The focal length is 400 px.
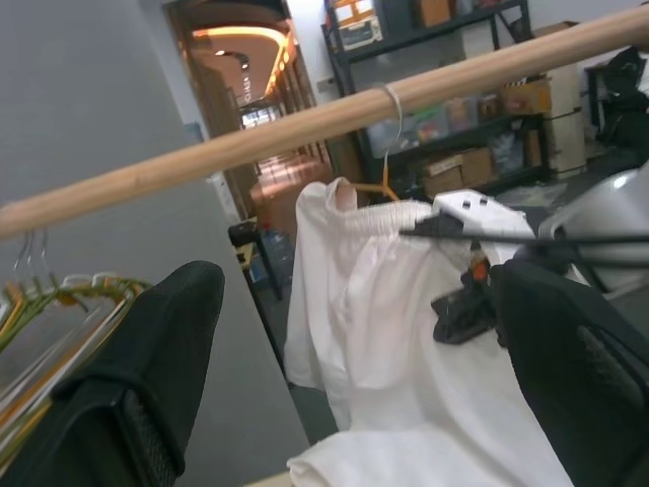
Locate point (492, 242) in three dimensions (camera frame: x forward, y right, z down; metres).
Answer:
(0.239, 0.101, -0.001)

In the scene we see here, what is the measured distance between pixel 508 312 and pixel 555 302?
21mm

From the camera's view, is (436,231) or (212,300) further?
(436,231)

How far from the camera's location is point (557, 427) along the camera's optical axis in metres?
0.08

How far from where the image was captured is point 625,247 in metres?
0.22

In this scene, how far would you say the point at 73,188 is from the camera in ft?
0.98

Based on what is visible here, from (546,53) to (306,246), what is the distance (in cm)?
29.0

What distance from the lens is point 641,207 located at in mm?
212

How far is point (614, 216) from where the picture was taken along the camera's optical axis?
21.7 centimetres

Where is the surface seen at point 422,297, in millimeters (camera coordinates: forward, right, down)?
(352, 87, 47)

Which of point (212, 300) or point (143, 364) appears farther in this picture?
point (212, 300)

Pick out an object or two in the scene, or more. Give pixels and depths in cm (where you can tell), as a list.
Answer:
- thin orange wire hanger [384,185]
- shorts [395,336]: 38.0 cm

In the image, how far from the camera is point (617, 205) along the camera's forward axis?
217 millimetres

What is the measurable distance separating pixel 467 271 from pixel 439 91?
0.413 feet

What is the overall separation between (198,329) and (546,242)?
0.686ft

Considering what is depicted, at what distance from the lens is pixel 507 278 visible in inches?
3.75

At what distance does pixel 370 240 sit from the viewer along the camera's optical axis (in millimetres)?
394

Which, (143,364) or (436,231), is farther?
(436,231)
